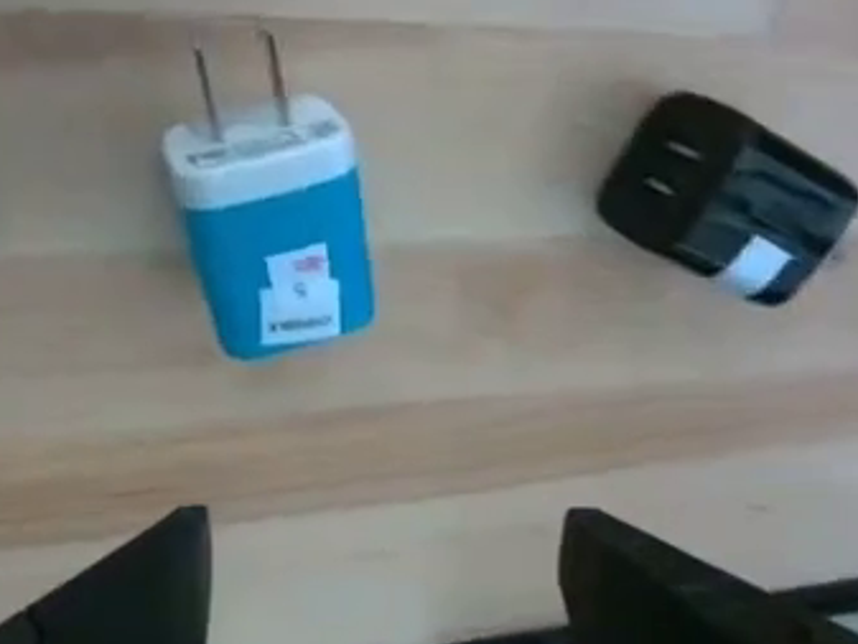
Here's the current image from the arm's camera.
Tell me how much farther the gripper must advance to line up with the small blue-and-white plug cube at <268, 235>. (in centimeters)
4.7 centimeters
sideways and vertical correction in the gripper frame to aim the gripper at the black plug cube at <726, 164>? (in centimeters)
7.1 centimeters right, then 4.4 centimeters up
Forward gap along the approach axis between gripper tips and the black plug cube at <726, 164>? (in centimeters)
7.2 centimeters
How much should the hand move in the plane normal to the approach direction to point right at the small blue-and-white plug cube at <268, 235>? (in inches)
0.7 inches left, then 1.3 inches up
